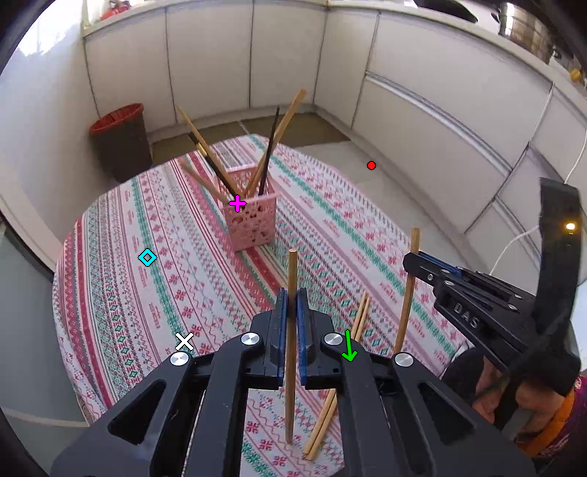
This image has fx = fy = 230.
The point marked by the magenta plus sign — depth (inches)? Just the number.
10.3

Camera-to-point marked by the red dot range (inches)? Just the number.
38.9

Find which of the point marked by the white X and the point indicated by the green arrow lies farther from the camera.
point marked by the white X

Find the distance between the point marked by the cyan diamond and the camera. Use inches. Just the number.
12.3

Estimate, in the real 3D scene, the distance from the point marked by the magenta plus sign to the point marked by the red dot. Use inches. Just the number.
35.5

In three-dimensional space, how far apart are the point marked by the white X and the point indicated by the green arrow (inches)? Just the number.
10.1

